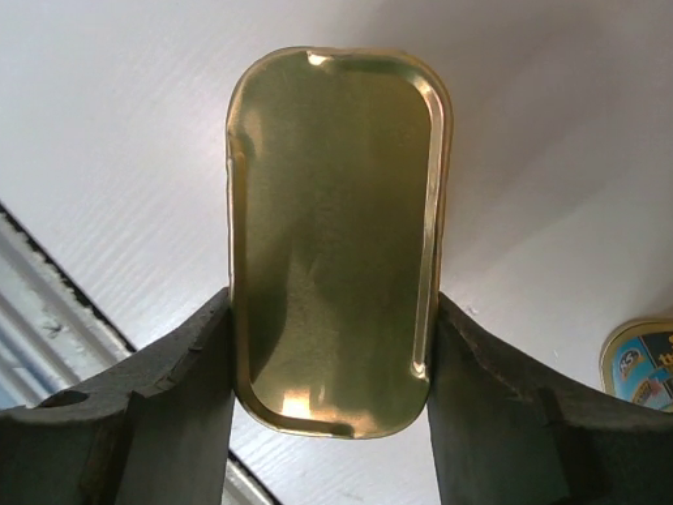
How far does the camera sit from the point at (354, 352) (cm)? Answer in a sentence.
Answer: The distance between the lens and the point at (354, 352) is 12.4 centimeters.
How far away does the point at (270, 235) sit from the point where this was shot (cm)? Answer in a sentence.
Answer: As far as I can tell, the point at (270, 235) is 11.9 centimeters from the camera.
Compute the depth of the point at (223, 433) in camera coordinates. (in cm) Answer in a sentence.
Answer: The camera depth at the point at (223, 433) is 11.8 centimeters.
